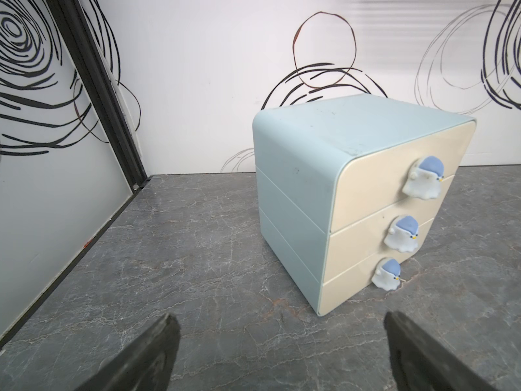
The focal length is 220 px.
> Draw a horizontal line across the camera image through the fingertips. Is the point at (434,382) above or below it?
below
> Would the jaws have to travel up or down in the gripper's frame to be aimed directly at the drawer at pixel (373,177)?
up
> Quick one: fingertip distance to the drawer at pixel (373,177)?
10.8 cm
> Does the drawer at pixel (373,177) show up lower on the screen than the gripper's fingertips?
no
